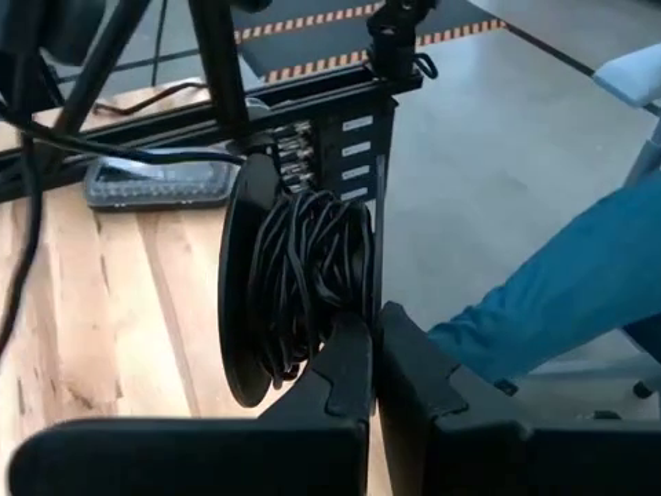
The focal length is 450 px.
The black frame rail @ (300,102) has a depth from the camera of 0.6 m.
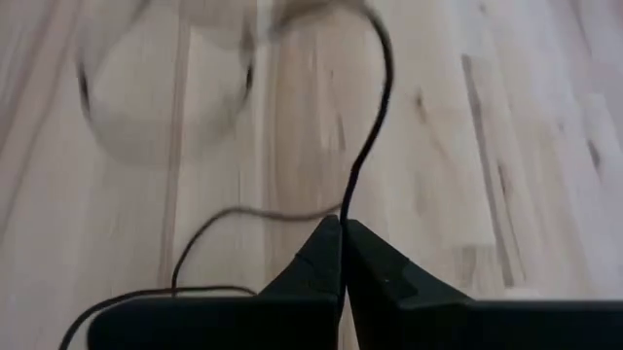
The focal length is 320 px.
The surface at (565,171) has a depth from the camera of 0.3 m.
